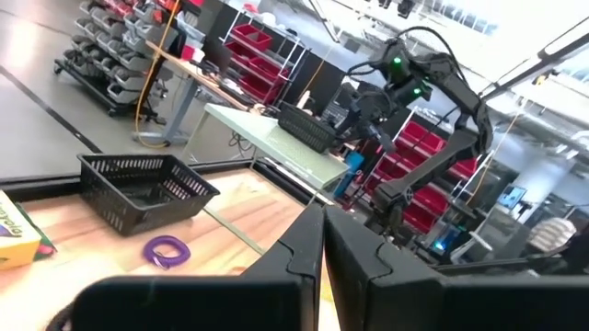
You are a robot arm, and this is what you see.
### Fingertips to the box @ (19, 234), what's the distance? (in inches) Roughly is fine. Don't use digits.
eleven inches

